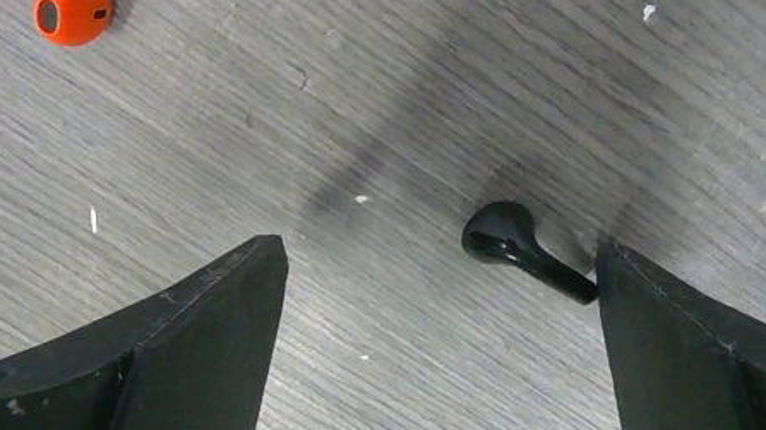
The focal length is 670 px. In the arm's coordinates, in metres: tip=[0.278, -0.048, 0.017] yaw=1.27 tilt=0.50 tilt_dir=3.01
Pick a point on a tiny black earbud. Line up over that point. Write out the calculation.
Tiny black earbud: pixel (499, 235)
Where the gripper would land: (440, 243)
Error right in the image ~ 0.014 m
Error up in the image ~ 0.006 m
Image right, in the arm's axes = (cos(yaw), sin(yaw)) = (cos(1.27), sin(1.27)) = (0.296, 0.955)
Image up, in the arm's axes = (-sin(yaw), cos(yaw)) = (-0.955, 0.296)
Move = error right * image right + error up * image up = 0.014 * (0.296, 0.955) + 0.006 * (-0.955, 0.296) = (-0.002, 0.015) m
New position = tip + move = (0.278, -0.048) + (-0.002, 0.015) = (0.276, -0.033) m
Distance to move = sqrt((-0.002)**2 + 0.015**2) = 0.015 m
Lined up already (within 0.02 m)? 0.015 < 0.02, so yes
